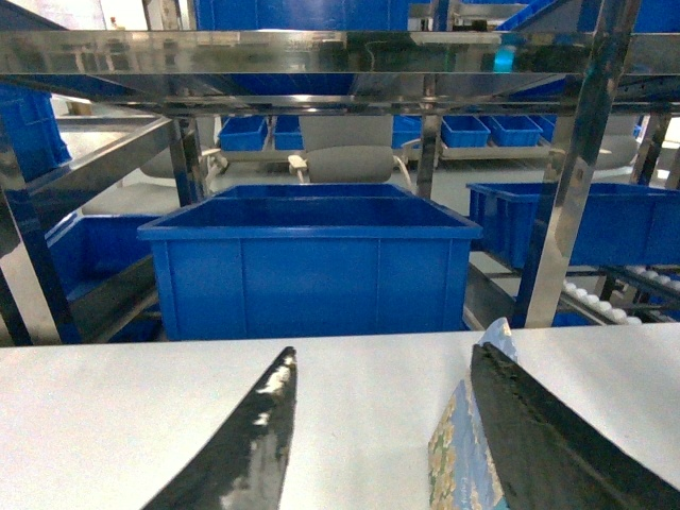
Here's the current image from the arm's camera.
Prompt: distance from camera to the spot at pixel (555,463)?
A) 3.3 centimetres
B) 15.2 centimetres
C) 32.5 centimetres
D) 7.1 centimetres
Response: D) 7.1 centimetres

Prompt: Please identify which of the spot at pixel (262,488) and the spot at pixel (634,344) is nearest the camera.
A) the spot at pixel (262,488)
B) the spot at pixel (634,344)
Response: A) the spot at pixel (262,488)

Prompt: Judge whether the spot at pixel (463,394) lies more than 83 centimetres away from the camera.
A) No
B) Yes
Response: A) No

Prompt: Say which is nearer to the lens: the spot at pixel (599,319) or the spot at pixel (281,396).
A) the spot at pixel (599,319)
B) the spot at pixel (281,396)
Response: B) the spot at pixel (281,396)

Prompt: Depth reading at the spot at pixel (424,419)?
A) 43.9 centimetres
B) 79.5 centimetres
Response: A) 43.9 centimetres

